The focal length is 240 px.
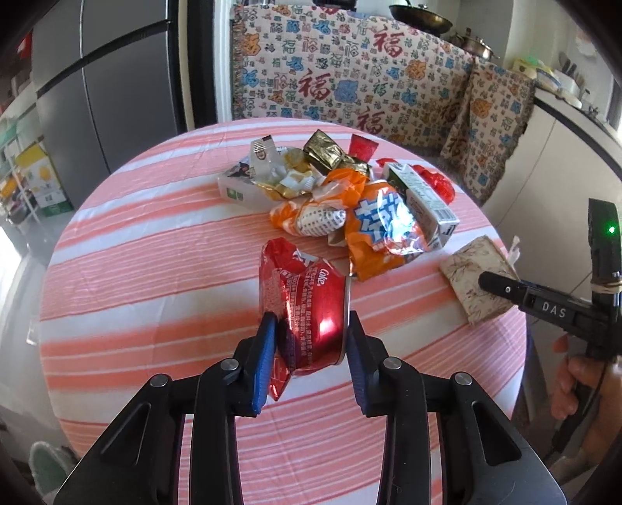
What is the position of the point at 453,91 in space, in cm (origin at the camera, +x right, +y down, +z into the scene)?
(62.2, -71.3, 70.7)

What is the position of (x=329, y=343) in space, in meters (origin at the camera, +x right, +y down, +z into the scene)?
(0.009, 0.038, 0.100)

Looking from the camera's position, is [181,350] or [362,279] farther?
[362,279]

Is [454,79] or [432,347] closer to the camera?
[432,347]

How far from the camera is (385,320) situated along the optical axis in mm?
190

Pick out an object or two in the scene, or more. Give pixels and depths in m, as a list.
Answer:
- crushed can [305, 310]: 0.103 m

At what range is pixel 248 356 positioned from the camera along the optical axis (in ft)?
0.262

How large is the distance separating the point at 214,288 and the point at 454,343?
0.718 feet

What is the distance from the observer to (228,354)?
159mm

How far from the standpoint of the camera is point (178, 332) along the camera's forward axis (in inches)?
6.45

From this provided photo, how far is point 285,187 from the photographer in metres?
0.210

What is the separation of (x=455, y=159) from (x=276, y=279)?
115.7 centimetres

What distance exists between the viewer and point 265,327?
3.88 inches

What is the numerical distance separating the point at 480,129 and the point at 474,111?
0.286 feet

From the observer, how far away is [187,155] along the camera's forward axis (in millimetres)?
339

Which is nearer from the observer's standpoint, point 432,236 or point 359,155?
point 432,236

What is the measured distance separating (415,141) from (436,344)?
40.66 inches

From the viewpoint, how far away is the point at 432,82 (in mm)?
687
